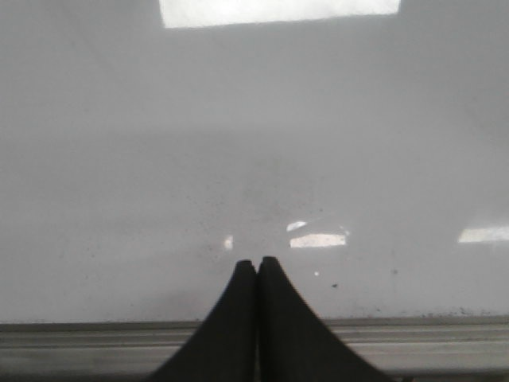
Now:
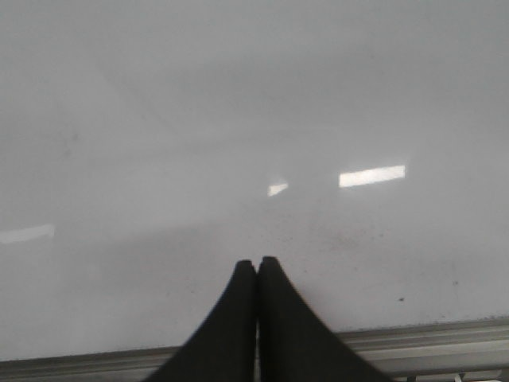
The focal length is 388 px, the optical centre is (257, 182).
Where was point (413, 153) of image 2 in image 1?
[364, 126]
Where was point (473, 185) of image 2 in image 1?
[422, 168]
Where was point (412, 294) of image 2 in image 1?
[347, 280]
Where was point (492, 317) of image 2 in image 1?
[430, 315]
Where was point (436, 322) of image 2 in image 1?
[369, 316]
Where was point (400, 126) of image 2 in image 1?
[354, 95]
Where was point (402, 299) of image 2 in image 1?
[335, 285]
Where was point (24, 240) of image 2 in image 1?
out of view
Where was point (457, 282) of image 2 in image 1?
[396, 273]
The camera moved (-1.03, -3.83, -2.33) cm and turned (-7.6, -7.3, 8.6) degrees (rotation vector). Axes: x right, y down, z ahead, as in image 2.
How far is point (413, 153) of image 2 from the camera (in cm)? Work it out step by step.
Same point in image 1: (364, 126)
Lens distortion: small
With the camera's turn undone = (364, 126) rotated by (7.6, 7.3, -8.6) degrees = (409, 48)
Shift in y = 48 − 153 = -105 px
Pixels from centre = 48 − 182 = -134 px
Depth = (focal length × move down − pixels from centre × move ahead) / shift = (388 × (-3.83) − (-134) × (-2.33)) / (-105) = (-1486.04 − 312.22) / (-105) = -1798.26 / (-105) = 17.1 cm
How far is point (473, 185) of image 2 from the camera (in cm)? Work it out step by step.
Same point in image 1: (422, 168)
Lens distortion: small
With the camera's turn undone = (422, 168) rotated by (7.6, 7.3, -8.6) degrees = (479, 83)
Shift in y = 83 − 185 = -102 px
Pixels from centre = 83 − 182 = -99 px
Depth = (focal length × move down − pixels from centre × move ahead) / shift = (388 × (-3.83) − (-99) × (-2.33)) / (-102) = (-1486.04 − 230.67) / (-102) = -1716.71 / (-102) = 16.8 cm
